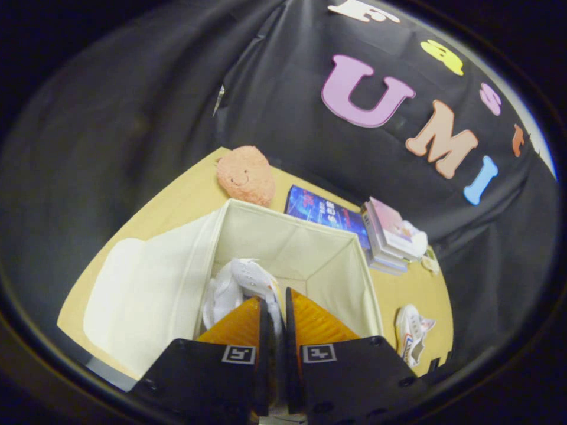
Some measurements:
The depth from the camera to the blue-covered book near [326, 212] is 52.7 cm.
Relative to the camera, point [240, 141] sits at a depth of 74.1 cm.
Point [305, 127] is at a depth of 67.7 cm.
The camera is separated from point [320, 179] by 80.6 cm.
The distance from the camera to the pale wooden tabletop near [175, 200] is 39.3 cm.
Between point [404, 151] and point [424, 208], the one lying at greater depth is point [424, 208].
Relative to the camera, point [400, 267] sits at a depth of 48.8 cm.
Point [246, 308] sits 11.4 cm from the camera.
